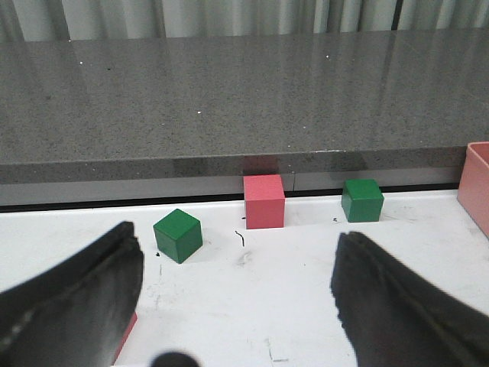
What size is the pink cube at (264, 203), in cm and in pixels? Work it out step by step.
Real span ~ 8.2 cm
Opposite edges: (263, 175), (266, 227)
Apparent span = sqrt((266 - 263)**2 + (227 - 175)**2) = 52 px
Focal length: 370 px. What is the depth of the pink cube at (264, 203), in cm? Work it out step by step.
Depth = focal length * real span / apparent span = 370 * 8.2 / 52 = 58.3 cm
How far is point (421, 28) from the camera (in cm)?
112.4
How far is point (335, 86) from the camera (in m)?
0.791
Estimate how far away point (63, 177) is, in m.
0.598
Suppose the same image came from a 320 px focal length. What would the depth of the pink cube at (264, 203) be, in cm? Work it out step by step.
Depth = focal length * real span / apparent span = 320 * 8.2 / 52 = 50.5 cm
